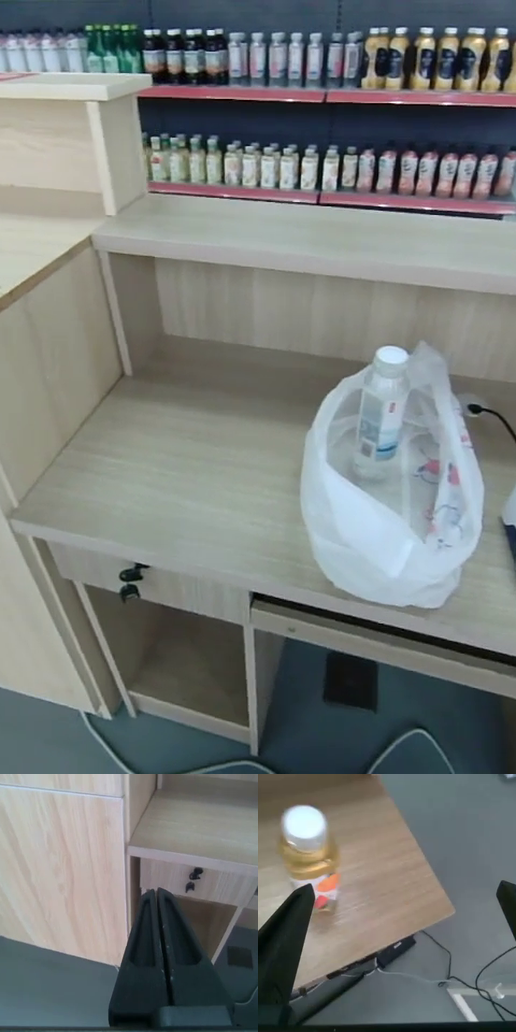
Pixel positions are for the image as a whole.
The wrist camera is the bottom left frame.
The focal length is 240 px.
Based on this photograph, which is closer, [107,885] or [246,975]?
[107,885]

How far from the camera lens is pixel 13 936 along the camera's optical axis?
998mm

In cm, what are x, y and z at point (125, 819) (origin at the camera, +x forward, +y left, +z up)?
(50.7, 0.7, 17.2)

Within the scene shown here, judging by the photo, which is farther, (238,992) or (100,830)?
(238,992)

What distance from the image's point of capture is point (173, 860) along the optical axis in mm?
529

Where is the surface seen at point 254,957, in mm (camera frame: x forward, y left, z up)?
(1044, -552, -241)

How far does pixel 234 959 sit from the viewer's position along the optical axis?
3.404ft

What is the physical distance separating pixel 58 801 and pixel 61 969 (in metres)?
0.71

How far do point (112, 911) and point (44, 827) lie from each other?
11.48 inches

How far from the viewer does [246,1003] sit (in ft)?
3.03

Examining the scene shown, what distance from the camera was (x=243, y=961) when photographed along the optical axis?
3.379ft

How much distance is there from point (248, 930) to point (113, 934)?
0.70m

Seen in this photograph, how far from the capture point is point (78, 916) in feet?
2.54

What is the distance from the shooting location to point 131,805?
0.50 meters

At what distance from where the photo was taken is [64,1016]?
34.94 inches

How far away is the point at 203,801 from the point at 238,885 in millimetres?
271

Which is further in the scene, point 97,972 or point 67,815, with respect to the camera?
point 97,972
